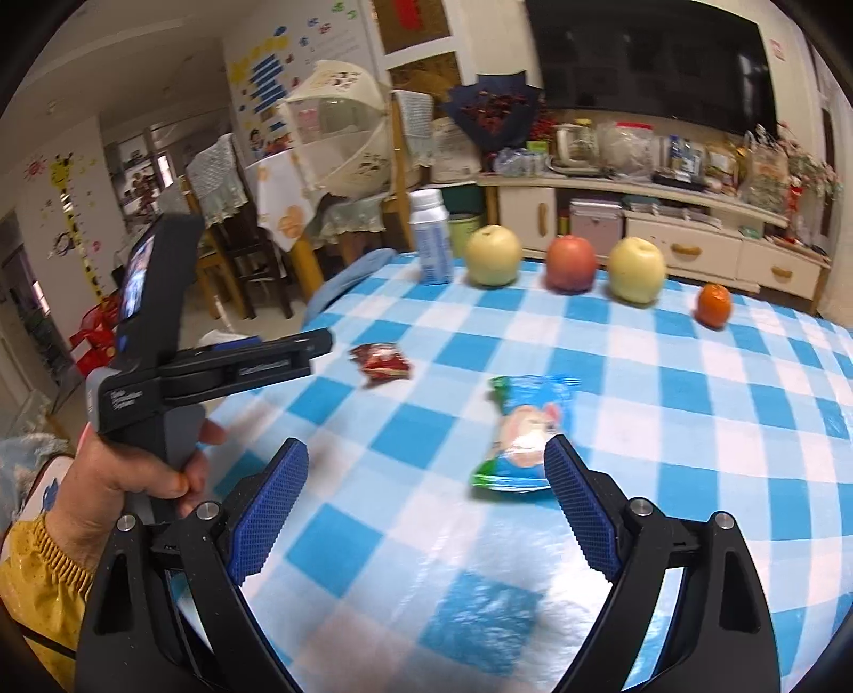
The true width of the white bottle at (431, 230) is five centimetres.
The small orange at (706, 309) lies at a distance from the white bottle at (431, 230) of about thirty-seven centimetres.
